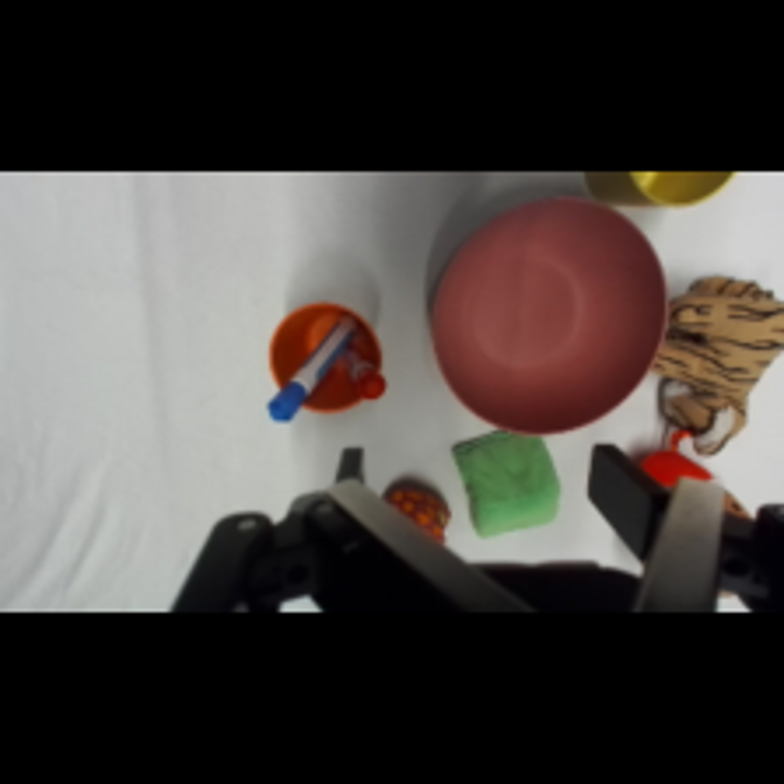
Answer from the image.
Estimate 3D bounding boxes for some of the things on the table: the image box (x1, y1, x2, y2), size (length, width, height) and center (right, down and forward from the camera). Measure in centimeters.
pink bowl: [434, 200, 668, 434], [16.8, 16.7, 6.0], [11.8, -5.8, 34.6] cm

